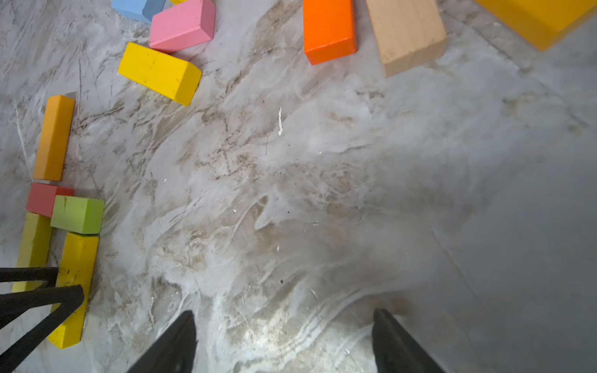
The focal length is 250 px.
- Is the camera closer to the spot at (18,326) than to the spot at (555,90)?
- Nope
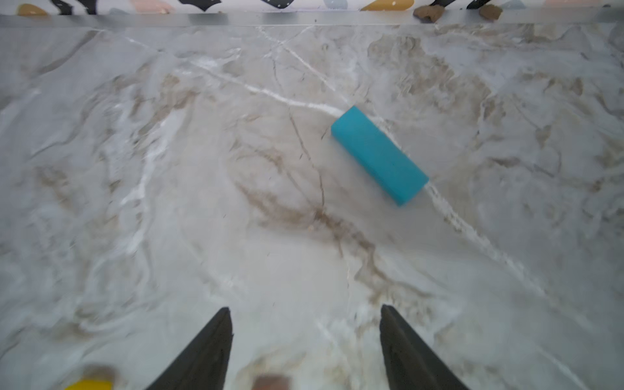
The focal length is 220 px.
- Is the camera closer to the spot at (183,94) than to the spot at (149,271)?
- Nope
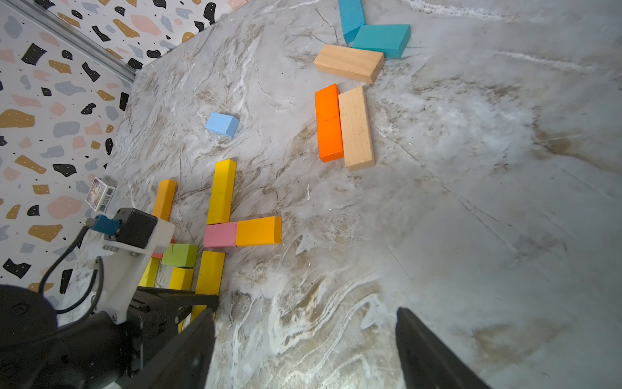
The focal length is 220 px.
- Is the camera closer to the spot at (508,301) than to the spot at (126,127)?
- Yep
